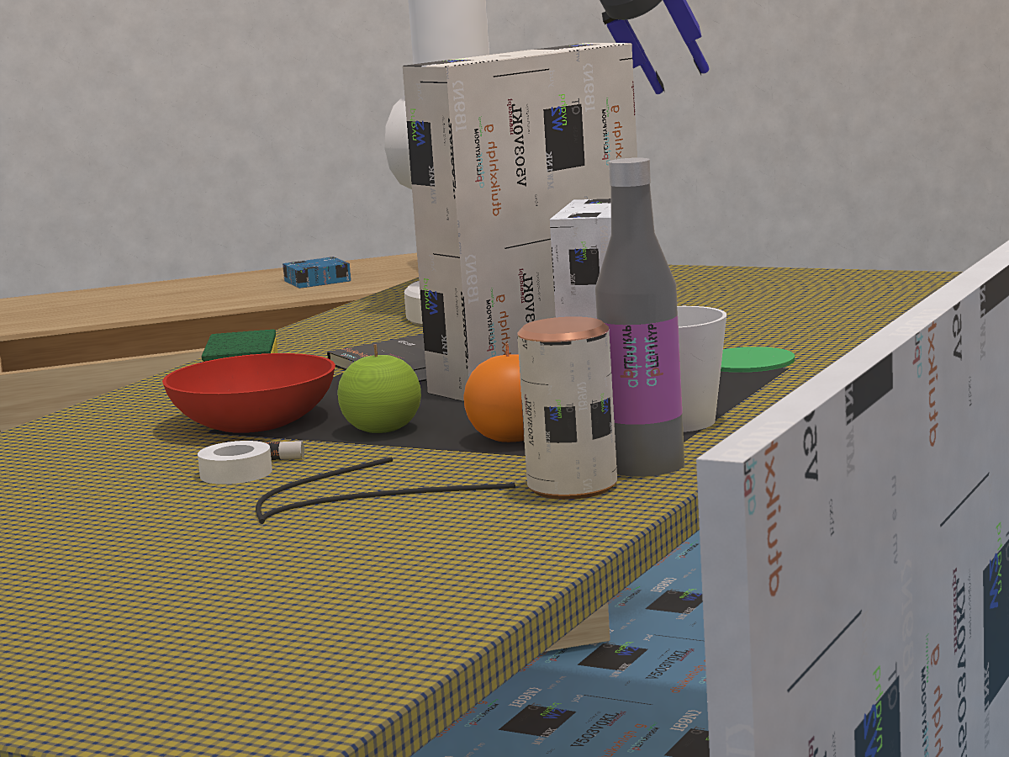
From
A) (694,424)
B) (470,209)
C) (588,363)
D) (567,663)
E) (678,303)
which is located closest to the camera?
(588,363)

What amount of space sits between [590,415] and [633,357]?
0.065 metres

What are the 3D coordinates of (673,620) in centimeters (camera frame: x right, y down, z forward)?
(25.8, 36.9, 294.2)

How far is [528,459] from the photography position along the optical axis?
1.397m

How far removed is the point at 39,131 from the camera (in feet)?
14.315

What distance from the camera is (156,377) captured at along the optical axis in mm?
1872

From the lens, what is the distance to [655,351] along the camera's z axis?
1.409m

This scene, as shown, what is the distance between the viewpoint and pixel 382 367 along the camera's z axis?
1.578 metres

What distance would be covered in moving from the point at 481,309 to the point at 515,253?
0.060m

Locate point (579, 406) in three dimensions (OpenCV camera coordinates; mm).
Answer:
(53, 20, 1367)

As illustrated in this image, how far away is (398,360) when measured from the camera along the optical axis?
1.595 metres

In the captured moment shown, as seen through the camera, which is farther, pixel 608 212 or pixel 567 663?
pixel 567 663

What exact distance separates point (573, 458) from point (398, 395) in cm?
24.4

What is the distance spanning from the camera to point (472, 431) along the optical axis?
5.220ft

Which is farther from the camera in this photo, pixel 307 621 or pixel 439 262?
pixel 439 262

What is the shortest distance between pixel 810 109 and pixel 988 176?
1.764ft

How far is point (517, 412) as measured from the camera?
4.964 feet

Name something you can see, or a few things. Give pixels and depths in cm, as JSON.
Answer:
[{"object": "bottle", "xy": [641, 330], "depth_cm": 140.4}]
